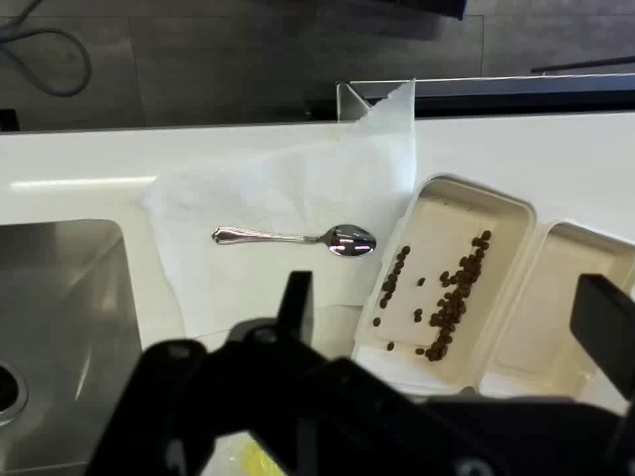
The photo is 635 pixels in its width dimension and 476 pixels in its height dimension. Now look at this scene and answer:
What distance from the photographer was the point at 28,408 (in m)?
0.557

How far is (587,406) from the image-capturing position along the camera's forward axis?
0.092 meters

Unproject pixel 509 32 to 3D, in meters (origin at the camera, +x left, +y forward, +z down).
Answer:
(-0.543, 1.343, -0.583)

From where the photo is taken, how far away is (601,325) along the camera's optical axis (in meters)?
0.136

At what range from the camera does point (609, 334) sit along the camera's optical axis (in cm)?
13.2

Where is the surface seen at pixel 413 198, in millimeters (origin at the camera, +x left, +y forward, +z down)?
(-93, 468, -39)

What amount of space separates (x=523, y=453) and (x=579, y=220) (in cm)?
53.6

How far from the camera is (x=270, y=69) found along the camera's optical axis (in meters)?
1.310

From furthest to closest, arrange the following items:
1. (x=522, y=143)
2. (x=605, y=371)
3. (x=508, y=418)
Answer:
1. (x=522, y=143)
2. (x=605, y=371)
3. (x=508, y=418)

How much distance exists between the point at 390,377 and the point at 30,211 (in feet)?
1.330

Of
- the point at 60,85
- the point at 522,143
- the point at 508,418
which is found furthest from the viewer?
the point at 60,85

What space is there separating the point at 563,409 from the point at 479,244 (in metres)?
0.463

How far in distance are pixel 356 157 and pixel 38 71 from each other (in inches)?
43.79

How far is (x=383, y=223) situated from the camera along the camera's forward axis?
0.522 meters

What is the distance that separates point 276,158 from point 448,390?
1.055ft

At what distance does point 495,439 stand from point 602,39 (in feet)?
5.356

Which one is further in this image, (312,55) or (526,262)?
(312,55)

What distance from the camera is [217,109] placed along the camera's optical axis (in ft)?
4.347

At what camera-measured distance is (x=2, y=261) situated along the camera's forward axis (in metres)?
0.510

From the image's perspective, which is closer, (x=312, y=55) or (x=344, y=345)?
(x=344, y=345)

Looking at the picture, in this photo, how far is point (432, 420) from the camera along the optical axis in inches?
3.07

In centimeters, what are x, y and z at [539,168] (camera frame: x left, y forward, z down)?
(-24.5, 52.2, -7.7)

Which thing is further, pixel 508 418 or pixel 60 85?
pixel 60 85
